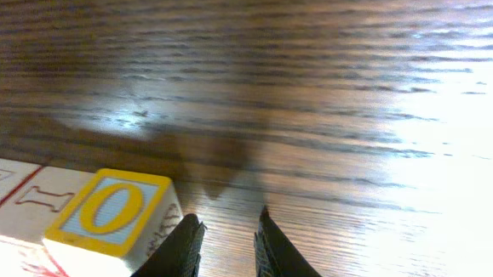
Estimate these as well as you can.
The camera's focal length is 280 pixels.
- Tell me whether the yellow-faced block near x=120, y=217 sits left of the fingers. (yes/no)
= Yes.
